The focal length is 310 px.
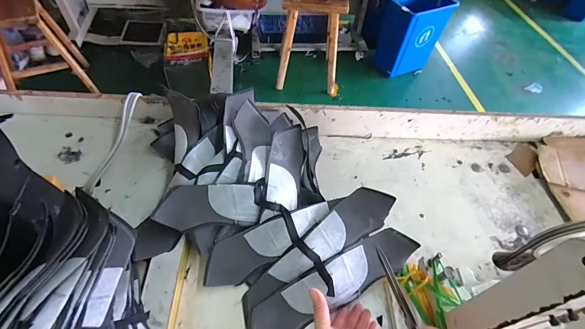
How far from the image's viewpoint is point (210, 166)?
1.808 feet

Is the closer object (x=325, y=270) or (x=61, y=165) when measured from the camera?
(x=325, y=270)

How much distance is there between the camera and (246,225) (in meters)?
0.537

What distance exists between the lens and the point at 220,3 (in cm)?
163.5

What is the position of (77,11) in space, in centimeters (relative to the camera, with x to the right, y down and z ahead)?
(-126.3, -89.6, 183.8)

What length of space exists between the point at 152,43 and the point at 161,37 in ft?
0.215

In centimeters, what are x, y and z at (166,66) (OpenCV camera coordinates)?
(-64.8, -50.1, 160.3)

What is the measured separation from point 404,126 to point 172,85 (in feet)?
4.268

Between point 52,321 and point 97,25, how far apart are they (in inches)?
90.92

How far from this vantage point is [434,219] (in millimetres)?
630

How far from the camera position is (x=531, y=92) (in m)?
1.831

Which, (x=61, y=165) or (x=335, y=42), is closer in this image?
(x=61, y=165)

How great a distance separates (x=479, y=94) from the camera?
188.0cm

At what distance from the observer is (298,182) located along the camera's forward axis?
22.31 inches

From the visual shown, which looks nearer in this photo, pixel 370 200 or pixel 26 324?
pixel 26 324

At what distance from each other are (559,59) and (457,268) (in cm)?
217.3

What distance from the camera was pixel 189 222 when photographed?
0.520m

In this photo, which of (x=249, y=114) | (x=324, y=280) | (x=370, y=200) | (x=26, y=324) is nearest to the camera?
(x=26, y=324)

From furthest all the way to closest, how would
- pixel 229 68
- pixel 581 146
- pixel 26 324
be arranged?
pixel 229 68, pixel 581 146, pixel 26 324

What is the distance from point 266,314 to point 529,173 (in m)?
0.637

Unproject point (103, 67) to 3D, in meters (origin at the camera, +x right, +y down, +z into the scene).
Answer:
(-1.181, -0.605, 1.953)

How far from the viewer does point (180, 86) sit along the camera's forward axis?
164.6 cm

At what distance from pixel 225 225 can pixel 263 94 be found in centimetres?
134.8
